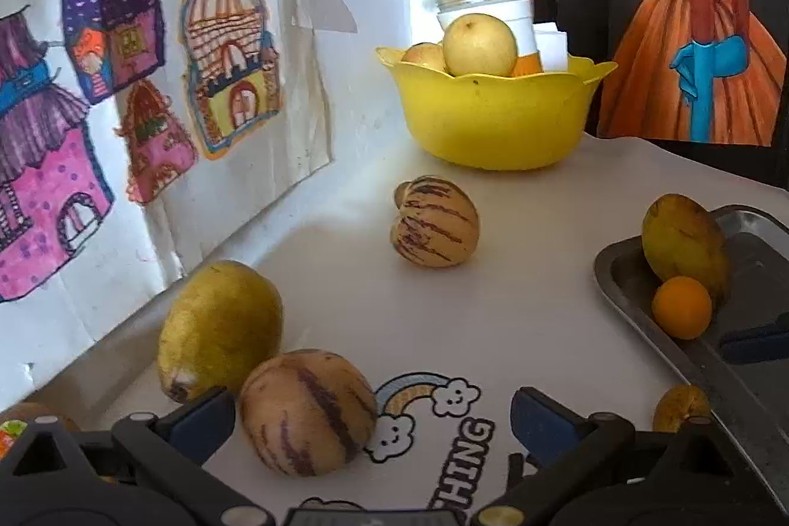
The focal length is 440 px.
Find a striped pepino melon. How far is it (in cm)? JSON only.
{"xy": [308, 411], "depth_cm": 14.1}
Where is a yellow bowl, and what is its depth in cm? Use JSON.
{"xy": [493, 123], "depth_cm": 31.2}
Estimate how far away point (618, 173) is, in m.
0.36
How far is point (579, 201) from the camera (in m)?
0.32
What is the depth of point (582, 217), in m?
0.30
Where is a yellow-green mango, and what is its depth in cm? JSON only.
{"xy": [219, 328], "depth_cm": 17.0}
